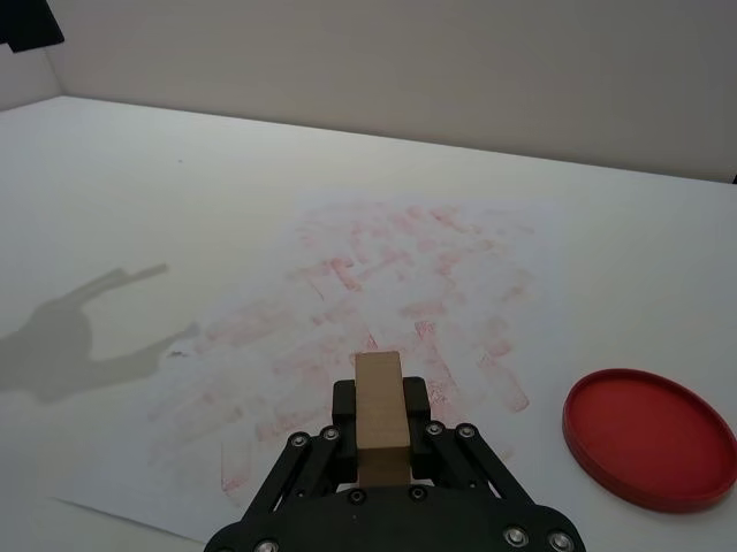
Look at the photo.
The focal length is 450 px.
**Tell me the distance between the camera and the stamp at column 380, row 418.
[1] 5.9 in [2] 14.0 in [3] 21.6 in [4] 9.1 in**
1

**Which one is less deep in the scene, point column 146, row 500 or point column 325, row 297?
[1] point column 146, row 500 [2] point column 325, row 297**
1

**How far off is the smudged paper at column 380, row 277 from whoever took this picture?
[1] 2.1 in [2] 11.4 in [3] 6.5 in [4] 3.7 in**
2

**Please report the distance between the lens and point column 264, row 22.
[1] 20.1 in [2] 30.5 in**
1

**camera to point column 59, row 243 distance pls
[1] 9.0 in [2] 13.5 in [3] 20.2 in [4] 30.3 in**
2

